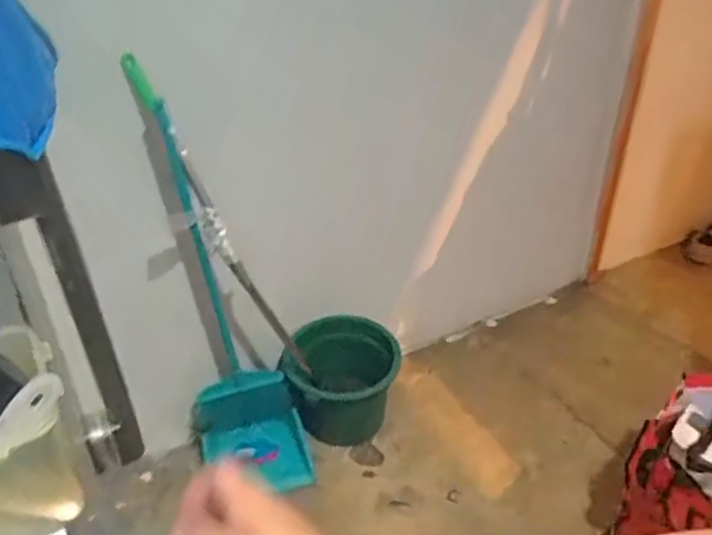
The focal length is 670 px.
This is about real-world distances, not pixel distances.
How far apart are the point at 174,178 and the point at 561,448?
44.95 inches

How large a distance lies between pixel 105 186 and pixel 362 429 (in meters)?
0.847

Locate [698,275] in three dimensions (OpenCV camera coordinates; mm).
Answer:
(1131, 27, 2226)

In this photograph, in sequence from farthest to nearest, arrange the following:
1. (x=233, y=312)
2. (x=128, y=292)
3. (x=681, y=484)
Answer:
(x=233, y=312), (x=128, y=292), (x=681, y=484)

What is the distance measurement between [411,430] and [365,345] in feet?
0.819

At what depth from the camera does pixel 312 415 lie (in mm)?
1680

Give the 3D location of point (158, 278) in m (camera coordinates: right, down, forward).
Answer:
(-0.422, 0.022, 1.441)

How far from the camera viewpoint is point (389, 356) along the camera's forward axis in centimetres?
166.2

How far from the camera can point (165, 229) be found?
1.350 metres

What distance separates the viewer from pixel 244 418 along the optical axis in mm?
1617

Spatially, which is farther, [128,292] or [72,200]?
[128,292]

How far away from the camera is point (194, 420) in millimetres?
1617

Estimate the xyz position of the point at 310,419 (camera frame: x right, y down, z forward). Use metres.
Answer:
(-0.114, 0.379, 1.681)

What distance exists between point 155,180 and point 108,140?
0.109m

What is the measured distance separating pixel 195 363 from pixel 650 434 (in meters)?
0.983

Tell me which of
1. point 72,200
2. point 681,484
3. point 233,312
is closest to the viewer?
point 681,484

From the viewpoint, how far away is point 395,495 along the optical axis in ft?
5.046

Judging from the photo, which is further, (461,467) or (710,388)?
(461,467)

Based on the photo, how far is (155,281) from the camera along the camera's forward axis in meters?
1.442

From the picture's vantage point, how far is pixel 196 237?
1350 millimetres

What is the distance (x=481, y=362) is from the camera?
1948mm

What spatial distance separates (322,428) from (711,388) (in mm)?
880

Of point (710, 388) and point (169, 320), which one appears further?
point (169, 320)
